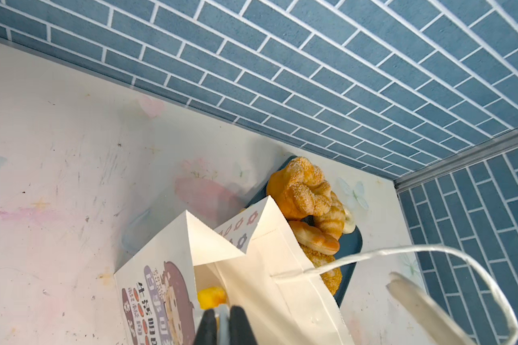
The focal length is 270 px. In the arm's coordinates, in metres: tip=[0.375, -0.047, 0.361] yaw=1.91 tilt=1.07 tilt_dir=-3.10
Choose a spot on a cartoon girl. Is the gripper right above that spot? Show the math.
Cartoon girl: at (180, 308)
Going straight down, the gripper lands at: (92, 329)
Error right in the picture ≈ 0.030 m
Error up in the picture ≈ 0.011 m
Picture right, in the arm's axes = (cos(yaw), sin(yaw)) = (cos(1.91), sin(1.91)) = (-0.333, 0.943)
Picture up, in the arm's axes = (-sin(yaw), cos(yaw)) = (-0.943, -0.333)
Move = error right × picture right + error up × picture up = 0.030 × (-0.333, 0.943) + 0.011 × (-0.943, -0.333) = (-0.020, 0.025) m
Target = tip + move = (0.375, -0.047) + (-0.020, 0.025) = (0.355, -0.022) m
Distance to move = √((-0.020)² + 0.025²) = 0.032 m
Lined up (within 0.02 m)? 0.032 ≥ 0.02, so no
